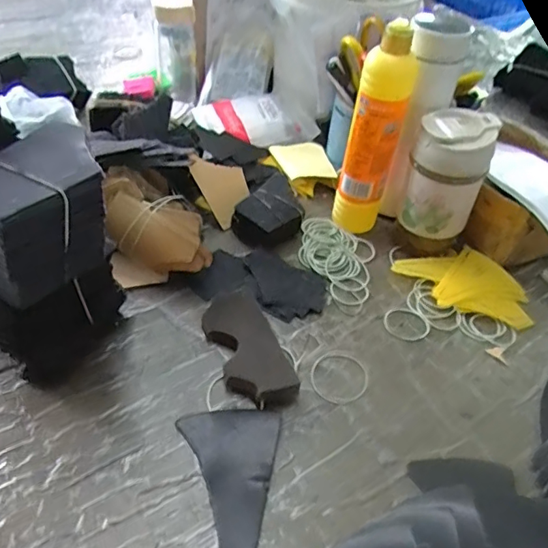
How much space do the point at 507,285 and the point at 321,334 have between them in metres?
0.222

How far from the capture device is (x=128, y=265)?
1.727 ft

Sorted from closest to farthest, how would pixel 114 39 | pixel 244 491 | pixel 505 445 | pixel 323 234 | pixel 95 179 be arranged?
pixel 95 179
pixel 244 491
pixel 505 445
pixel 323 234
pixel 114 39

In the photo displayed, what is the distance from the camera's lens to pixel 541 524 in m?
0.383

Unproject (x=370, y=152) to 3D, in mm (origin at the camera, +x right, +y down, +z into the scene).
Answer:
(104, -130, 554)

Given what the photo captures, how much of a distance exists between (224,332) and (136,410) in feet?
0.346

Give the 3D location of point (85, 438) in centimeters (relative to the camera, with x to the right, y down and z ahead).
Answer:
(-15.1, 13.2, 41.5)

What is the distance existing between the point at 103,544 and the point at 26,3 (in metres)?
1.114

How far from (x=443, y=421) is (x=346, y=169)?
28.7 cm

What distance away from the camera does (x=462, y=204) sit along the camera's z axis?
55.2 centimetres

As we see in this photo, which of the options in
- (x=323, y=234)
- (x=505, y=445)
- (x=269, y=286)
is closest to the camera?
(x=505, y=445)

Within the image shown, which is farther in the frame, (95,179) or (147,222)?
(147,222)

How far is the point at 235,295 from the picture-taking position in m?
0.522

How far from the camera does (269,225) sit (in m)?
0.566

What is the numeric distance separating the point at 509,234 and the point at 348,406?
0.277 m

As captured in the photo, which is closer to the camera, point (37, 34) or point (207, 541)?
point (207, 541)

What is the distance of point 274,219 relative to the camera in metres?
0.575

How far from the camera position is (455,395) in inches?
18.60

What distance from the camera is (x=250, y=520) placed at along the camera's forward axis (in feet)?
1.251

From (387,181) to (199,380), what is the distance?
313 mm

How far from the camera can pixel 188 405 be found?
17.55 inches

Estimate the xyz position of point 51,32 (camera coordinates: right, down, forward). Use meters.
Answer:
(-0.422, -0.458, 0.982)
